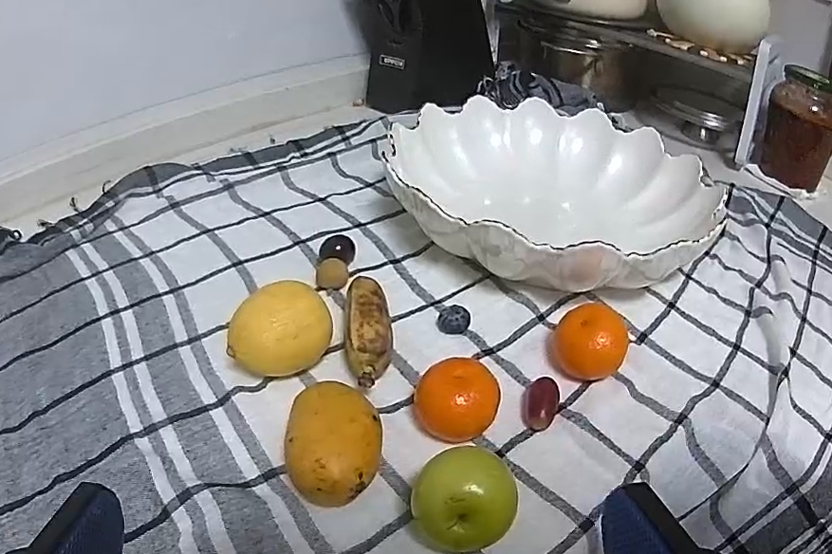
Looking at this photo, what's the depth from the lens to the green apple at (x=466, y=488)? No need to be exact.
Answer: approximately 0.24 m
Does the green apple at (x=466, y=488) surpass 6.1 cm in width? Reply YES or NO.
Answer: NO
